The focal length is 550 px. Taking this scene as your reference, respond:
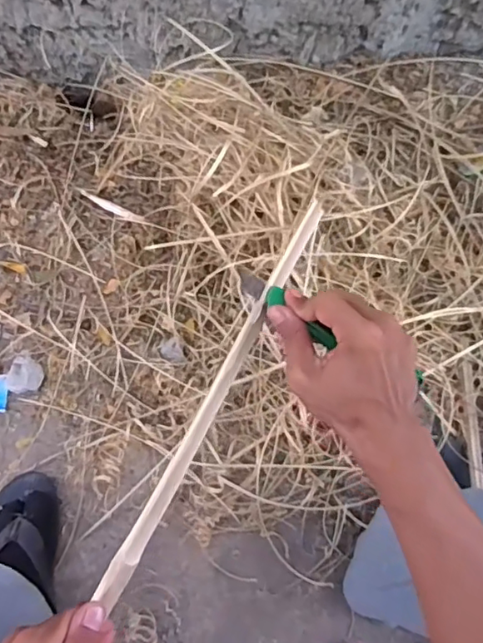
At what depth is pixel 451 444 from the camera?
33.24 inches

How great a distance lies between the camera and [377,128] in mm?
967

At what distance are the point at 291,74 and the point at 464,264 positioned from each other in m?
0.456

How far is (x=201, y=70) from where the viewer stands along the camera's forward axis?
956 mm

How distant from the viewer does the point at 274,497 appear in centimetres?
80.4

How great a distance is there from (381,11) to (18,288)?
753 mm

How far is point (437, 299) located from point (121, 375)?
52.0cm

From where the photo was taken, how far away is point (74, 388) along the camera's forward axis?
2.862 feet

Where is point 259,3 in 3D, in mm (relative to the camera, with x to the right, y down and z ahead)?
(29, -513, 896)

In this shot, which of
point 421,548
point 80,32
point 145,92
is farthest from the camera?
point 80,32

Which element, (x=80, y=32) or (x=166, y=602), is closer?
(x=166, y=602)

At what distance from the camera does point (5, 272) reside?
2.979 ft

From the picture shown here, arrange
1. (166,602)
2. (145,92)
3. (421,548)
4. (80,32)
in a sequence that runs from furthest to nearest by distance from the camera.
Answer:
(80,32) → (145,92) → (166,602) → (421,548)

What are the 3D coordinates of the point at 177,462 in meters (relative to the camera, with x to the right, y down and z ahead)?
(-0.045, 0.100, 0.389)

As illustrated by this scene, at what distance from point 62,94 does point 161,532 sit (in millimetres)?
787

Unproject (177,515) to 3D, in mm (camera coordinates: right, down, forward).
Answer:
(-93, 284, 806)

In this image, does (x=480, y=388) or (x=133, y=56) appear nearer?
(x=480, y=388)

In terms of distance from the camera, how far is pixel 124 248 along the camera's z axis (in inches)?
35.88

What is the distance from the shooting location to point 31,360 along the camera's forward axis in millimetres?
877

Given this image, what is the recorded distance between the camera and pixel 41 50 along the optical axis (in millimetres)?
964

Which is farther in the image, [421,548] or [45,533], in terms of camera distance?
[45,533]

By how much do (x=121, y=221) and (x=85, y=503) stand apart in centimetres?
44.7

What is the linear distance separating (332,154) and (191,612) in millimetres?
697
